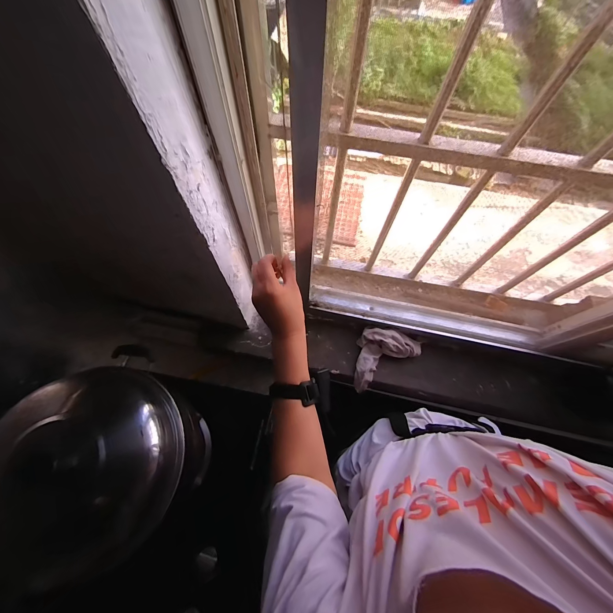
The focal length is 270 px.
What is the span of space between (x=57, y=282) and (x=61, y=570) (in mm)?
539

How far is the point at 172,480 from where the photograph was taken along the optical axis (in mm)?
412

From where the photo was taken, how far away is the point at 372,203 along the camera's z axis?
0.84m

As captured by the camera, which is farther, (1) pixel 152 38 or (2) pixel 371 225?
(2) pixel 371 225

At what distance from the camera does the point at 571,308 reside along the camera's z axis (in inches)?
25.33

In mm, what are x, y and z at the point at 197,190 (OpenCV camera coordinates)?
(-126, -133, 311)

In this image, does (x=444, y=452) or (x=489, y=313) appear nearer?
(x=444, y=452)

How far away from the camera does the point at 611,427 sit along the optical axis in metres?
0.62

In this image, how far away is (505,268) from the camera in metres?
0.77

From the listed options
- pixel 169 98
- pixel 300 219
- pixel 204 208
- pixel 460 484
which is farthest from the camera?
pixel 300 219

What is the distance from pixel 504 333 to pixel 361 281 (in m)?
0.36

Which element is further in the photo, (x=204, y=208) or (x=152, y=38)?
(x=204, y=208)

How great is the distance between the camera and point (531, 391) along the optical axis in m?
0.65

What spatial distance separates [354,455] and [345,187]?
756mm

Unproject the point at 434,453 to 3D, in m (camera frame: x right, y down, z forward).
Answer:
(0.175, 0.200, 0.369)

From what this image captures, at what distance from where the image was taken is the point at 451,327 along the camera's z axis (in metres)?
0.65

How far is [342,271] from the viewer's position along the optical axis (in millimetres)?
739

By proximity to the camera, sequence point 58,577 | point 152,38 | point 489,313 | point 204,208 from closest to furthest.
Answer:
point 152,38 < point 204,208 < point 58,577 < point 489,313

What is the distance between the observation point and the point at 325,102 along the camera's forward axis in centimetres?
39.0

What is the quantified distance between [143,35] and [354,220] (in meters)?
0.68

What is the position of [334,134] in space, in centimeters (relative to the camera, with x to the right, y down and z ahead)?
(4.3, -26.7, 42.1)

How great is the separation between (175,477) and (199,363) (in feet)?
1.16

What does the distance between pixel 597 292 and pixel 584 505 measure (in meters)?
0.84
